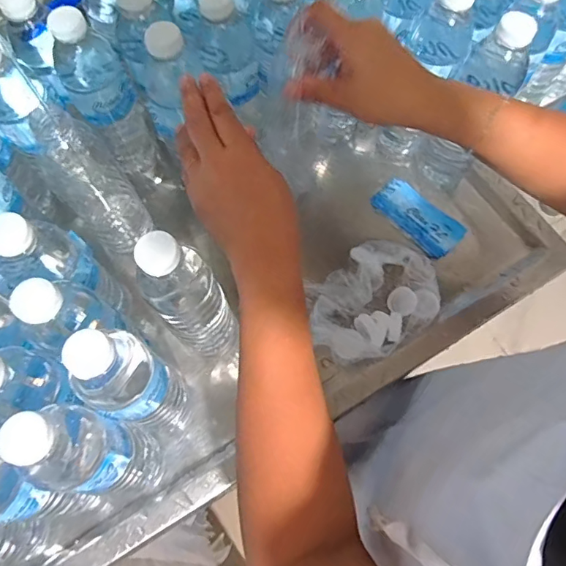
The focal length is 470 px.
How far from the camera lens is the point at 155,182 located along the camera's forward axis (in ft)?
1.951

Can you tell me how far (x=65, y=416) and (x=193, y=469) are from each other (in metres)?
0.174

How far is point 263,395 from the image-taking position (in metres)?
0.321

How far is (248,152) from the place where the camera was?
349 millimetres

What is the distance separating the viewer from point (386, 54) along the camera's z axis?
1.179 feet

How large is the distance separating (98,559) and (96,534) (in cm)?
2.1

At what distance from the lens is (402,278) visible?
0.527 metres

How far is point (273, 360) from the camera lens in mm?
328

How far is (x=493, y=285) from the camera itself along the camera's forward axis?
525 mm

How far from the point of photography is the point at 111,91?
0.469 metres

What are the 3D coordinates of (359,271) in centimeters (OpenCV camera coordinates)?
(8.7, -1.3, 52.9)

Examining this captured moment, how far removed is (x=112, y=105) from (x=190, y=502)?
40.1cm

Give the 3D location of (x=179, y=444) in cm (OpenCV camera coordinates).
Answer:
(-10.6, 16.6, 47.9)

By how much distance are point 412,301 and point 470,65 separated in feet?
0.845

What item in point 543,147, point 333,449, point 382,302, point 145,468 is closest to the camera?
point 333,449

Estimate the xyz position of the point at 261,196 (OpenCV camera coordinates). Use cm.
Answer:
(-1.6, -6.3, 34.1)

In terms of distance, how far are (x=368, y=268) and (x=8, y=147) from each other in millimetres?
395

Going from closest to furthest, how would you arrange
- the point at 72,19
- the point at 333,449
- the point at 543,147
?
the point at 333,449 < the point at 543,147 < the point at 72,19

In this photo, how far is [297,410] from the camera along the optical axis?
317mm

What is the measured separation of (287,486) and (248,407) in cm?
5.7

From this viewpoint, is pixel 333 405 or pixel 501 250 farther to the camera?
pixel 501 250

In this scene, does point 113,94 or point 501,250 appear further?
point 501,250

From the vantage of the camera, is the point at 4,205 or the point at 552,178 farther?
the point at 4,205
